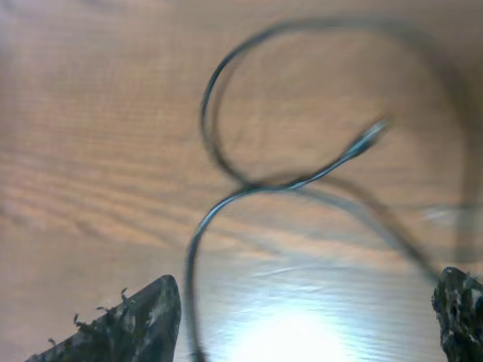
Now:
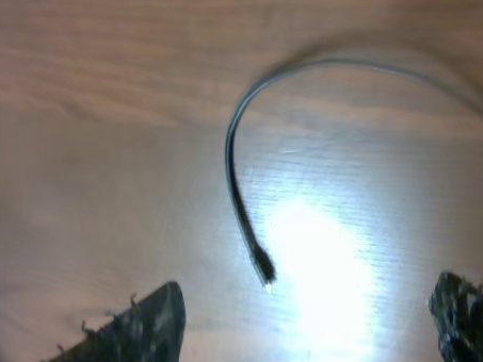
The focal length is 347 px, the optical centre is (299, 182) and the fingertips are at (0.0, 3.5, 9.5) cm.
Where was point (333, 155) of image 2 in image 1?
[294, 280]
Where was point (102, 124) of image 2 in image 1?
[105, 241]
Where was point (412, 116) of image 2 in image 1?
[357, 249]
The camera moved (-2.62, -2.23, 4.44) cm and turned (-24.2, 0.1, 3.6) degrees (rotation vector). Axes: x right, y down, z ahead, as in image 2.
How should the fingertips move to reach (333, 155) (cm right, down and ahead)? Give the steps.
Match in image 1: (294, 280)
Lens distortion: small
Corrected for the turn = (294, 280) rotated by (24.2, -0.1, -3.6) degrees = (295, 131)
Disparity in x = 295 - 333 = -38 px
Pixels from centre = 295 - 299 = -4 px
Depth = (focal length * move right - pixels from centre * move ahead) / disparity = (347 * (-2.62) - (-4) * 4.44) / (-38) = (-909.14 - (-17.76)) / (-38) = -891.38 / (-38) = 23.5 cm
Right of the camera = (x - centre x) * depth / focal length = (333 - 299) * 23.5 / 347 = 2.3 cm
Down from the camera = (y - centre y) * depth / focal length = (155 - 182) * 23.5 / 347 = -1.8 cm
From the fingertips = (right, down, depth) - fingertips = (2.3, -1.8, 23.5) - (0.0, 3.5, 9.5) = (2.3, -5.3, 14.0) cm
Between the fingers? no
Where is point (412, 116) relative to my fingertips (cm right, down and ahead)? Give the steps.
Match in image 1: (357, 249)
Lens distortion: small
Corrected for the turn = (357, 249) rotated by (24.2, -0.1, -3.6) degrees = (356, 96)
Disparity in x = 356 - 412 = -56 px
Pixels from centre = 356 - 299 = 57 px
Depth = (focal length * move right - pixels from centre * move ahead) / disparity = (347 * (-2.62) - 57 * 4.44) / (-56) = (-909.14 - 253.08) / (-56) = -1162.22 / (-56) = 20.8 cm
Right of the camera = (x - centre x) * depth / focal length = (412 - 299) * 20.8 / 347 = 6.8 cm
Down from the camera = (y - centre y) * depth / focal length = (116 - 182) * 20.8 / 347 = -4.0 cm
From the fingertips = (right, down, depth) - fingertips = (6.8, -4.0, 20.8) - (0.0, 3.5, 9.5) = (6.8, -7.5, 11.3) cm
Between the fingers? no
